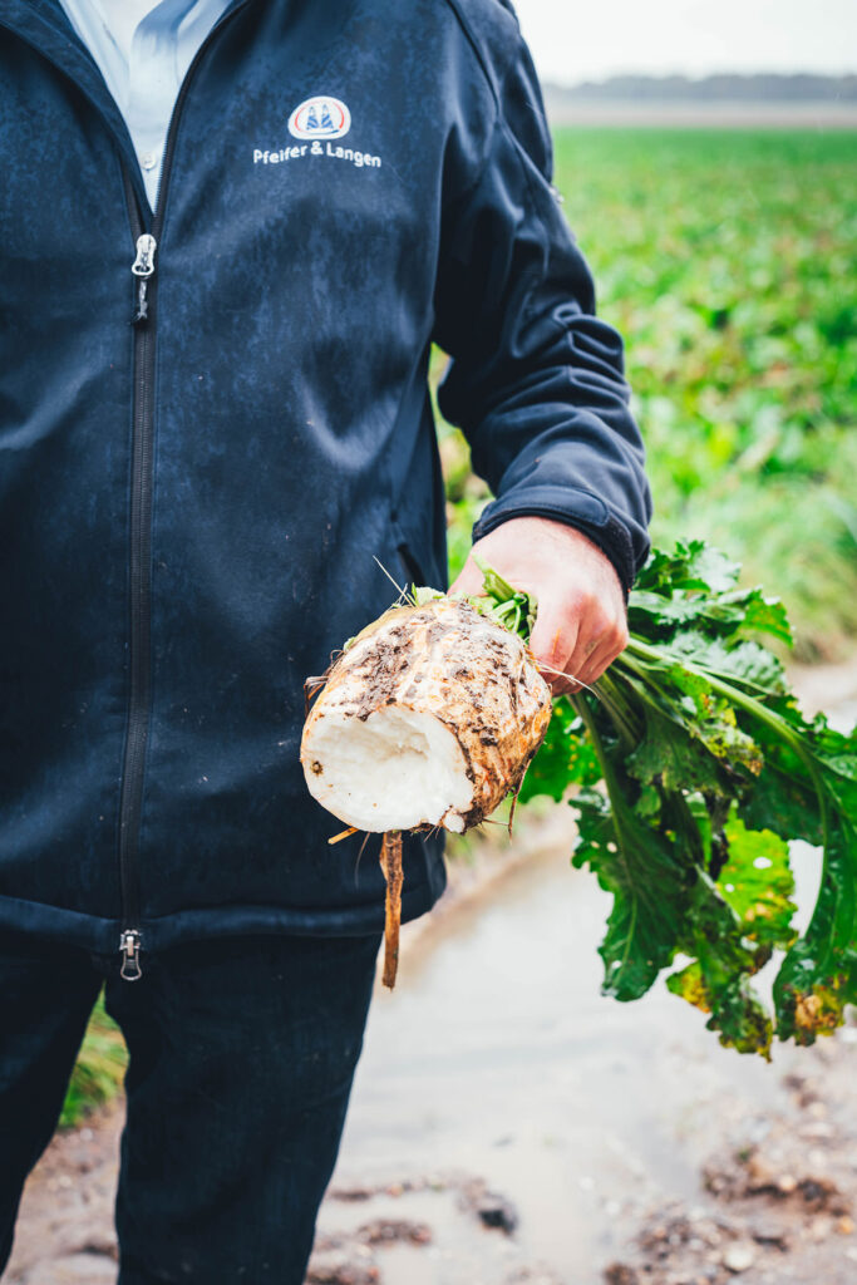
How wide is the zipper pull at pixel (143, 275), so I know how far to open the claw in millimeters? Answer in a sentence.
A gripper closing on the zipper pull at pixel (143, 275) needs an opening of about 11 mm.

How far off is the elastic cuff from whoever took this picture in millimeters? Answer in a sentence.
In this image, the depth of the elastic cuff is roughly 1063 mm.

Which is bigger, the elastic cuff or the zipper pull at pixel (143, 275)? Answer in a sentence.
Measured along its longest side, the larger of the zipper pull at pixel (143, 275) and the elastic cuff is the elastic cuff.

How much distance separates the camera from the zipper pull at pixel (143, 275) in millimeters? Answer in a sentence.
The depth of the zipper pull at pixel (143, 275) is 1050 mm.

